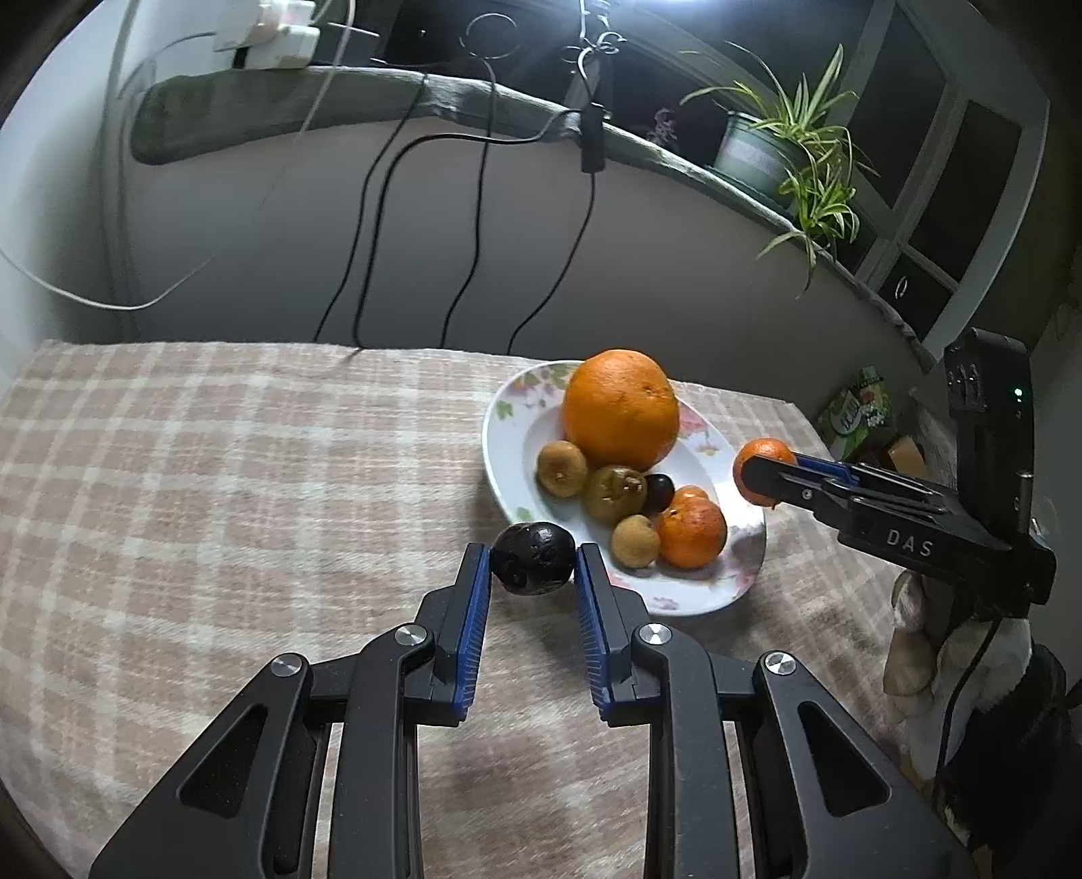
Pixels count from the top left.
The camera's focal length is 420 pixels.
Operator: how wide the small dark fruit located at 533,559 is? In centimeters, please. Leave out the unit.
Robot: 2.4
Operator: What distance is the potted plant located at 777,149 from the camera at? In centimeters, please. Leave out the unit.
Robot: 35.5
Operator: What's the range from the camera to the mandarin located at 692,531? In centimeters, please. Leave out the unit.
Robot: 19.2
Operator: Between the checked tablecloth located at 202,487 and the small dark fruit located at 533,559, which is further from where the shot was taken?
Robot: checked tablecloth
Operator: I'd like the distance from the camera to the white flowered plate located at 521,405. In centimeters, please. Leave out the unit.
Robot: 23.3
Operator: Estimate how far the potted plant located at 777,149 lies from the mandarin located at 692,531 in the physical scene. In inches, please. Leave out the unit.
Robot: 20.0
